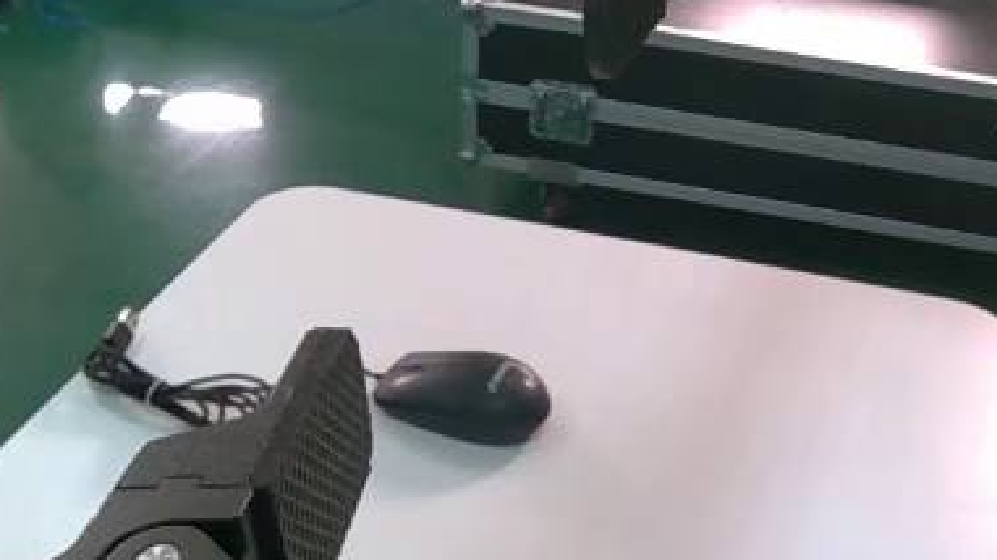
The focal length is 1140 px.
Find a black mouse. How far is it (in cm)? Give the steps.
Position in the image: (461, 393)
Edge pixels: (457, 438), (467, 352)
Apparent size = √((467 - 457)² + (438 - 352)²) = 87 px
True size ≈ 5.2 cm
Distance from the camera = focal length × true size / apparent size = 1140 × 5.2 / 87 = 68.1 cm
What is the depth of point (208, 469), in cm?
12.0
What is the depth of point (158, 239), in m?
2.204
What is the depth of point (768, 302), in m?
0.826
